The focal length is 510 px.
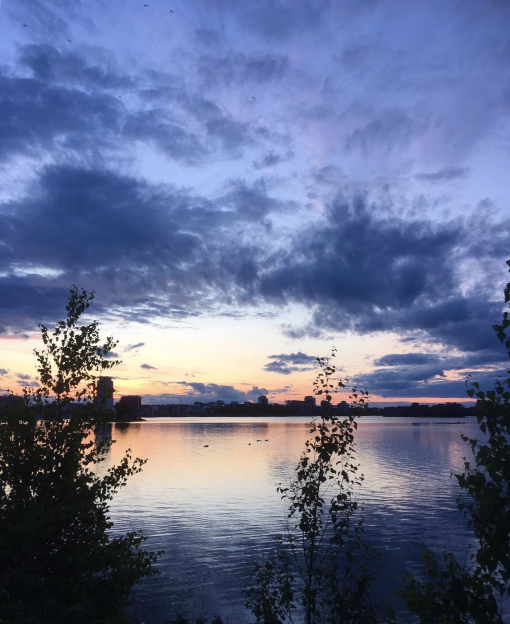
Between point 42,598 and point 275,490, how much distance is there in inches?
2097

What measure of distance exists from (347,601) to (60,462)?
805 centimetres

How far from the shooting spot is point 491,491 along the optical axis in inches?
294

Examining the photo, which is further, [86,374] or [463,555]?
[463,555]

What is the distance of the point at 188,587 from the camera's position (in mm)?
28891

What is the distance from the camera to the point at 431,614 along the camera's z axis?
7902 mm

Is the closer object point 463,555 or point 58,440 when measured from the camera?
point 58,440

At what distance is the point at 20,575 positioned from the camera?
1163cm

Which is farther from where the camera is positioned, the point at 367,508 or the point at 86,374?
the point at 367,508

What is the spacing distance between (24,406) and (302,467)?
7697 mm

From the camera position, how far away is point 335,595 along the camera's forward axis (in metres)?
12.1

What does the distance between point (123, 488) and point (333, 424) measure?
59061 millimetres

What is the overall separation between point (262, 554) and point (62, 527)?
73.2 ft

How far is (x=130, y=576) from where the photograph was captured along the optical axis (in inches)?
533

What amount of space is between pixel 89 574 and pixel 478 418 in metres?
11.1

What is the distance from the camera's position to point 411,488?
213 feet

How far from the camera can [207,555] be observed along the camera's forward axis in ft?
115

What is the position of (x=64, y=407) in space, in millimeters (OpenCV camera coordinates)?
(-5365, 2686, 14312)

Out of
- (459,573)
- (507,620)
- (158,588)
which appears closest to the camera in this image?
(459,573)

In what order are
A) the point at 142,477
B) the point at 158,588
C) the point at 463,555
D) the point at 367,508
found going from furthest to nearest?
the point at 142,477
the point at 367,508
the point at 463,555
the point at 158,588

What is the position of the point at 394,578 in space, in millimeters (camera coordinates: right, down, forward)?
(8294, 15874, 30312)

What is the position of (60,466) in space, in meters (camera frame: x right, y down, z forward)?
(-5.19, 4.13, 13.56)

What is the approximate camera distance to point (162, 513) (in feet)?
163
